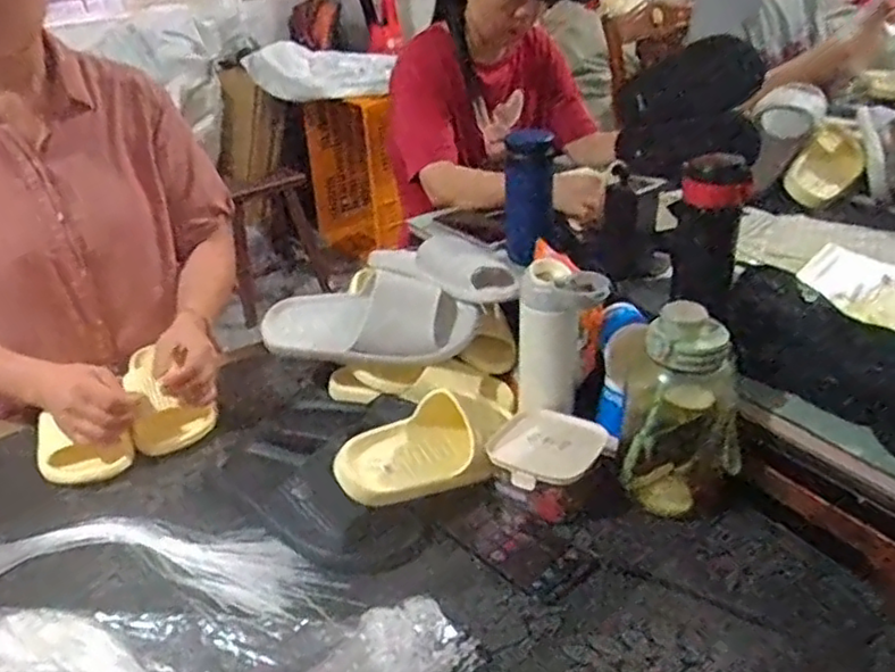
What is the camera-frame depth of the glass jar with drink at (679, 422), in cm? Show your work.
Edge pixels: (681, 301), (679, 518)
Real size across the view ≈ 21.9 cm
Apparent size = √((681 − 679)² + (518 − 301)²) = 217 px
Focal length ≈ 750 px
Depth = focal length × real size / apparent size = 750 × 21.9 / 217 = 75.7 cm
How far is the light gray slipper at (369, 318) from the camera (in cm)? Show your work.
Edge pixels: (262, 318), (479, 318)
Real size across the view ≈ 28.1 cm
Apparent size = 479 − 262 = 217 px
Depth = focal length × real size / apparent size = 750 × 28.1 / 217 = 97.1 cm
